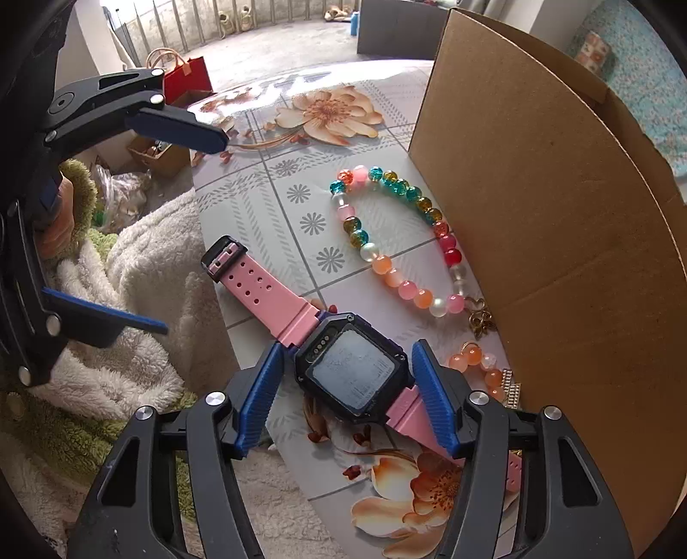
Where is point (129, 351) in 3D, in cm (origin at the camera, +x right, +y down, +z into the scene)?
(-16.1, 5.0, 13.7)

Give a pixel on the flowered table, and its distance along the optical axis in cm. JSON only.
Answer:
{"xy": [275, 202], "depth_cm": 15.0}

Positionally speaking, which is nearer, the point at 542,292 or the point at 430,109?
the point at 542,292

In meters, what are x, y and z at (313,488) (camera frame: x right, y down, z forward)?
(-0.019, 0.101, 0.100)

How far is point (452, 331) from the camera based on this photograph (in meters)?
0.132

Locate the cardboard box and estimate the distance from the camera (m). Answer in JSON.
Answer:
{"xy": [549, 207], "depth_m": 0.080}

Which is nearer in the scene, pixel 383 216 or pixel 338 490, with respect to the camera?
pixel 338 490

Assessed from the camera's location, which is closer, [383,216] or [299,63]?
[383,216]

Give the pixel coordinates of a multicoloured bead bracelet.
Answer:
[399, 241]

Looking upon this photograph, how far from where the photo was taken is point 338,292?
0.442 ft

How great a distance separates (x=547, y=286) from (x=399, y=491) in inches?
4.80

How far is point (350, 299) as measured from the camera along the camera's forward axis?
134 millimetres

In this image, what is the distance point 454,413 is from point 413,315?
66mm

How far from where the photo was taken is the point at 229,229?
0.469 ft

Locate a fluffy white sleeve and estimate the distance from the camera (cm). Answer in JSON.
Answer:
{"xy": [141, 280], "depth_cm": 15.0}

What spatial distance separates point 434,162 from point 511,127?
6.8cm

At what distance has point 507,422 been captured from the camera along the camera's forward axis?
61 mm

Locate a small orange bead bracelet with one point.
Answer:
(484, 370)

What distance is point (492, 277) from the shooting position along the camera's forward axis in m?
0.129

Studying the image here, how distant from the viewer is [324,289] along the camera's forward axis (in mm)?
135

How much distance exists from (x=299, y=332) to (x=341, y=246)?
0.053m

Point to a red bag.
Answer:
[189,78]

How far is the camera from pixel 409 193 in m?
0.152
